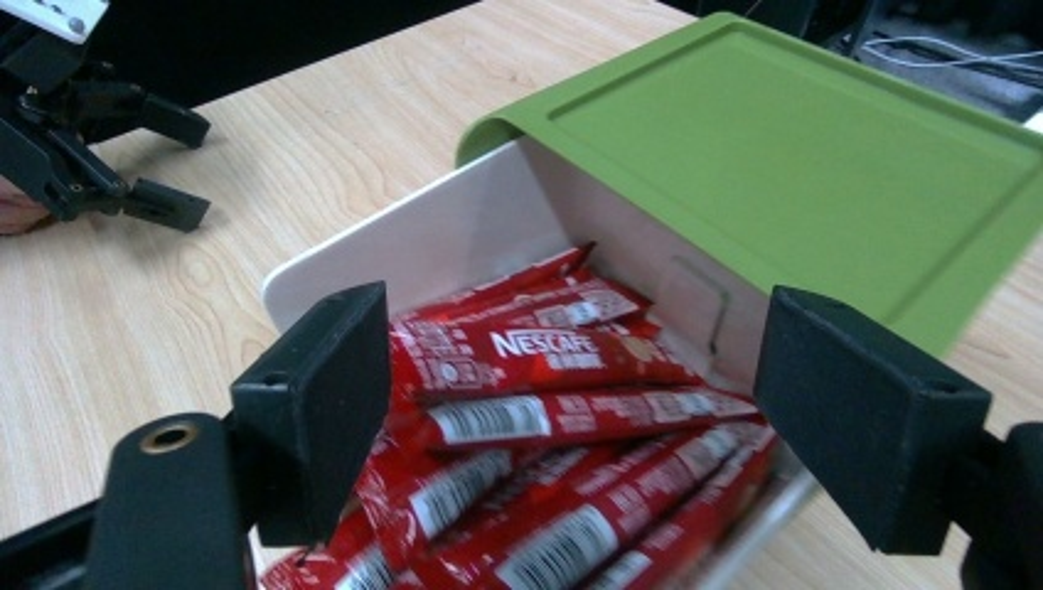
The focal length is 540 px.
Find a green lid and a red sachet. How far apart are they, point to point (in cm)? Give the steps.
Green lid: pixel (852, 188), depth ≈ 15.7 cm
Red sachet: pixel (611, 414), depth ≈ 16.1 cm
Gap in the image plane ≈ 9.8 cm
Depth gap = 16.1 − 15.7 = 0.4 cm
Total distance = √(gap in the image plane² + depth gap²) = √(9.8² + 0.4²) = 9.8 cm
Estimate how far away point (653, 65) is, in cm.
20.1
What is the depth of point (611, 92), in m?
0.192
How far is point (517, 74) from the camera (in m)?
0.451
